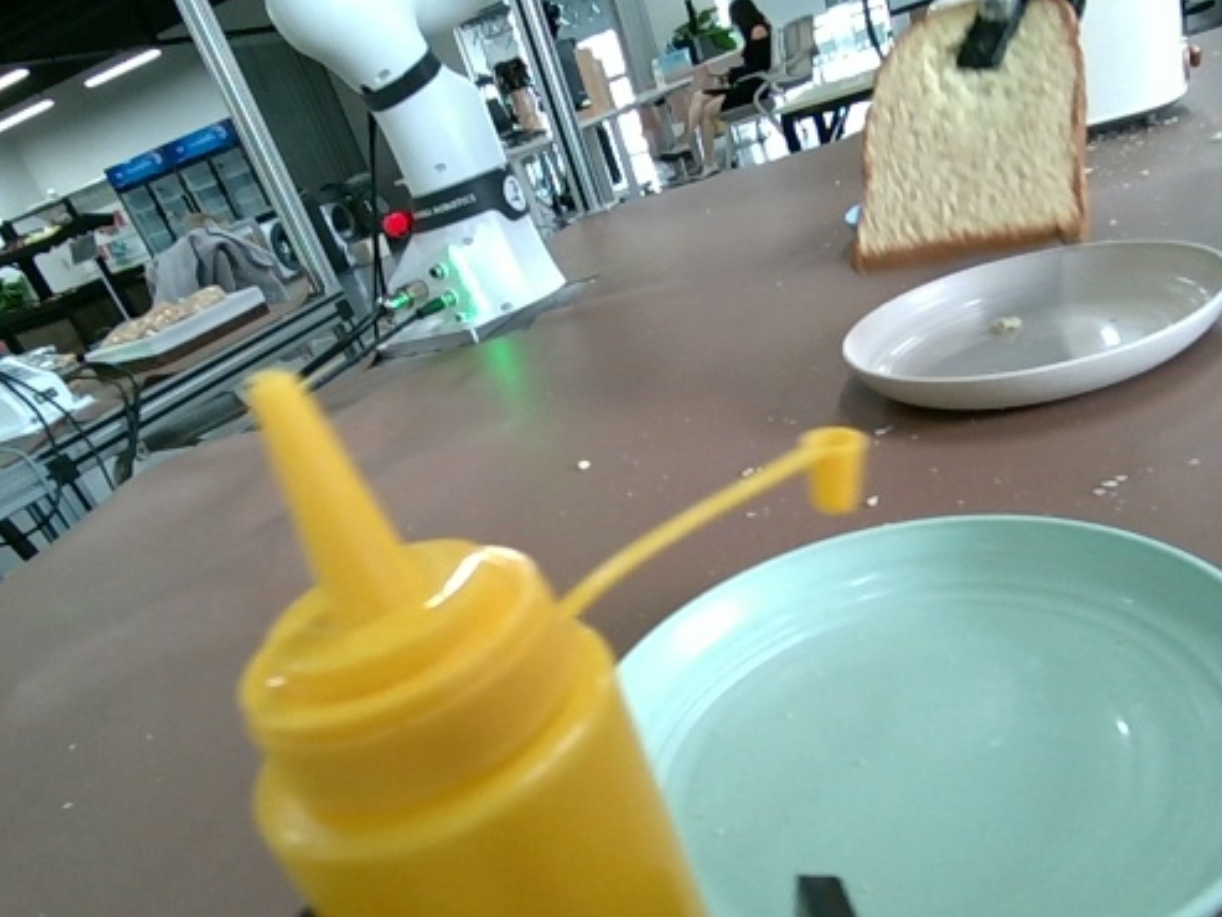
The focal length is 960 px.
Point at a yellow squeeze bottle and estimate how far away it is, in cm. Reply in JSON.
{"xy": [462, 809], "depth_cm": 9.7}
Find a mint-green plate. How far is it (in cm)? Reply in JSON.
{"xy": [1034, 732], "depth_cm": 27.3}
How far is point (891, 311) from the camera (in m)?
0.577
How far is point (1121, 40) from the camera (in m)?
0.868
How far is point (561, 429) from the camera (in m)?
0.663
